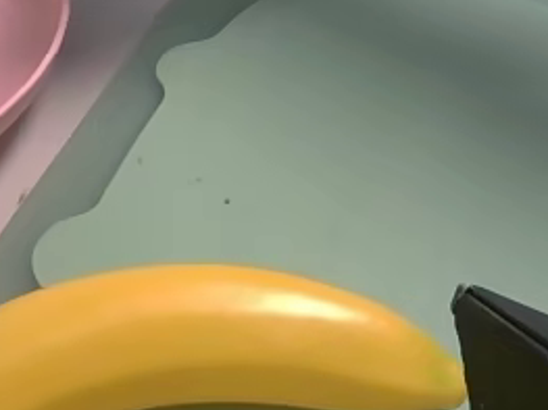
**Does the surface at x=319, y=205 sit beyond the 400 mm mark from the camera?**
No.

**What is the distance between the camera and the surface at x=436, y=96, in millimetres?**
316 mm.

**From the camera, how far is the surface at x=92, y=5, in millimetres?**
340 mm.

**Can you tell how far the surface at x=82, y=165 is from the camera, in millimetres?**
274 mm.

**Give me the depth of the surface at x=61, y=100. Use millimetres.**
298 mm.

